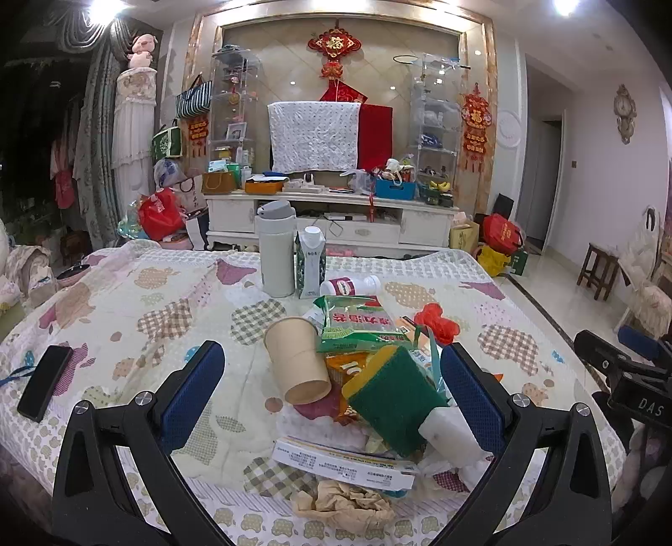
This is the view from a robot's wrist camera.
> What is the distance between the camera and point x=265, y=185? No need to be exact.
Point x=265, y=185 appears at a camera distance of 68 inches.
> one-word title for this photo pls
Clutter
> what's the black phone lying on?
the patterned cloth
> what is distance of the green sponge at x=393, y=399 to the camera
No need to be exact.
The z-distance from the camera to the green sponge at x=393, y=399 is 8 inches.
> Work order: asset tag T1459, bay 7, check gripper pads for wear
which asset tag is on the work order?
The asset tag is T1459.
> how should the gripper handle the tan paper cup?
Grip it lightly around the side so the paper doesn't crush.
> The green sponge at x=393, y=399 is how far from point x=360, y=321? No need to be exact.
The green sponge at x=393, y=399 lies at a distance from point x=360, y=321 of about 5 inches.
